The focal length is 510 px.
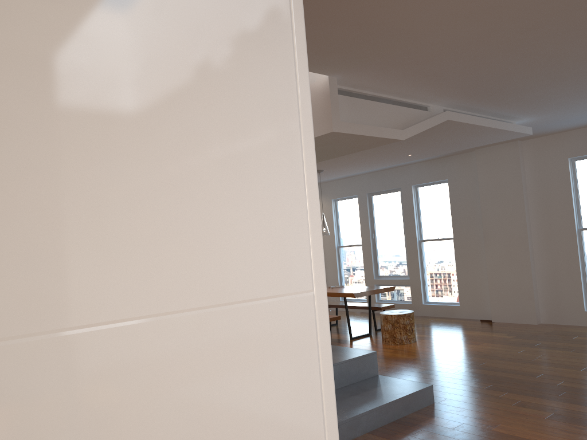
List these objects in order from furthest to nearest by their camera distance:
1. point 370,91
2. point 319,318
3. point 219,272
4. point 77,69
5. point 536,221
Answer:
point 536,221 → point 370,91 → point 319,318 → point 219,272 → point 77,69

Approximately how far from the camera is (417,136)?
5665 mm

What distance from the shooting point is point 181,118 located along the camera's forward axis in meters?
0.74

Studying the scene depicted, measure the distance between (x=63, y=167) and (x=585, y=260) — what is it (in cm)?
776

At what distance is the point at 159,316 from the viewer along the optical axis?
2.27ft

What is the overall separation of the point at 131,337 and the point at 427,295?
29.0ft

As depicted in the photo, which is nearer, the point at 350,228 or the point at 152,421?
the point at 152,421

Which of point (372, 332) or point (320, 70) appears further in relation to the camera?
point (372, 332)

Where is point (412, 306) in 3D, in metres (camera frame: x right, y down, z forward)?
(2.15, 1.57, 9.18)

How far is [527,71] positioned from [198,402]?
4.35m

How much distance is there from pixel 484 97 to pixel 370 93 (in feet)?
4.22

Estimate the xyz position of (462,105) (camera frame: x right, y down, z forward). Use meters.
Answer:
(1.73, -1.17, 5.20)

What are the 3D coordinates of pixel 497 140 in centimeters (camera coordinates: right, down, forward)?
(254, -99, 632)

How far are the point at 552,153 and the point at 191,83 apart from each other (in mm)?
7588

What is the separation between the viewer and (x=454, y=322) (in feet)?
26.7

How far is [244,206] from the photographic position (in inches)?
31.3

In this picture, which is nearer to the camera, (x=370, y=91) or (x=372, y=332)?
(x=370, y=91)

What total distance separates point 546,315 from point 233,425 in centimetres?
770

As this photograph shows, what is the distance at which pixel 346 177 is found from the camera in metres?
10.2

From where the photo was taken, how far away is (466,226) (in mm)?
8321

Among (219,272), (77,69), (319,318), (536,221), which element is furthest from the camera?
(536,221)

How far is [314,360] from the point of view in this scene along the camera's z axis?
33.9 inches

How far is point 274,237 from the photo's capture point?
83 cm
